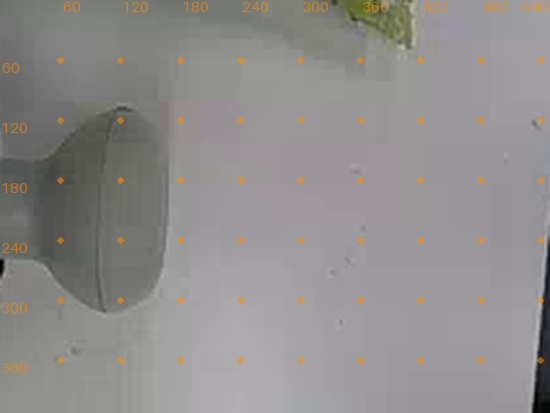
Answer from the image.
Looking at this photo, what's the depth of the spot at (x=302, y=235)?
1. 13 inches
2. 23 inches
1

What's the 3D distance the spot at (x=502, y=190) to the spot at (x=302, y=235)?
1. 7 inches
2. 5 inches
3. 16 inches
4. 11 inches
1

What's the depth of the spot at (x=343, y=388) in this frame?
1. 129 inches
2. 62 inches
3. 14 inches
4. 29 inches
3

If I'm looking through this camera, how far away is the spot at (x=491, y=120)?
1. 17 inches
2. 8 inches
1

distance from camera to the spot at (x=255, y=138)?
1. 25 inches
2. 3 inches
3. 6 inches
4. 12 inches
4

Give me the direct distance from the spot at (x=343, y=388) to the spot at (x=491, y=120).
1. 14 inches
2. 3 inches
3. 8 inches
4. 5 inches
3

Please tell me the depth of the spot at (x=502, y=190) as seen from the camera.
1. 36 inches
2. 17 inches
2

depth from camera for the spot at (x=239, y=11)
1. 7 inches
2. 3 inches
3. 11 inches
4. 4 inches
3

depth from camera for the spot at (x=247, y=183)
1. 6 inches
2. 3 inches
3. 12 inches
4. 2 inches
3

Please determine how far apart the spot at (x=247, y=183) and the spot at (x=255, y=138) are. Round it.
1 inch

